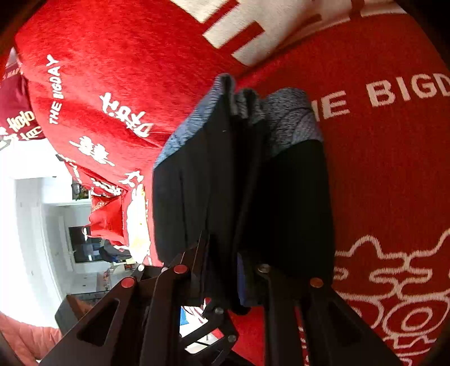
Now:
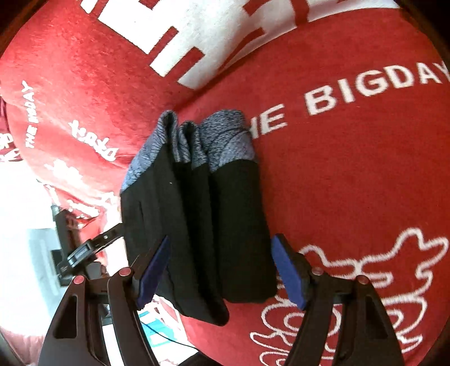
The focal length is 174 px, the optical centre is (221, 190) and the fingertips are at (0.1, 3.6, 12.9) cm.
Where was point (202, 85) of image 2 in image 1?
[256, 62]
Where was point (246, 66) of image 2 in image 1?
[302, 49]
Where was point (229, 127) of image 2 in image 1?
[299, 105]
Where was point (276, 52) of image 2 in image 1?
[333, 40]
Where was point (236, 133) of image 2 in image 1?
[306, 112]
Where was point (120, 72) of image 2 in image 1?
[167, 40]
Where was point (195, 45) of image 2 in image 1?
[255, 19]
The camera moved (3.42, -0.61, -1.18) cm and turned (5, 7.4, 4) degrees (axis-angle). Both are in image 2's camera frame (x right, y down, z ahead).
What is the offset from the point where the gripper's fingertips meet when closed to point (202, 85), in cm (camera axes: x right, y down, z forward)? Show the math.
Match in image 1: (256, 62)
Lens distortion: too large to triangulate
Estimated depth ≈ 18.7 cm
Right of the camera ≈ -2.3 cm
Down from the camera ≈ -13.1 cm
Offset = (right, down, depth) - fingertips = (-2.3, -13.1, 18.7) - (0.1, 3.6, 12.9) = (-2.4, -16.7, 5.8) cm
Would the fingertips close on that exact spot? no
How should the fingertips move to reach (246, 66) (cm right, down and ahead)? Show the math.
Match in image 1: (302, 49)
Lens distortion: too large to triangulate
Estimated depth ≈ 14.8 cm
Right of the camera ≈ 2.6 cm
Down from the camera ≈ -13.1 cm
Offset = (right, down, depth) - fingertips = (2.6, -13.1, 14.8) - (0.1, 3.6, 12.9) = (2.5, -16.7, 1.9) cm
Would the fingertips close on that exact spot? no
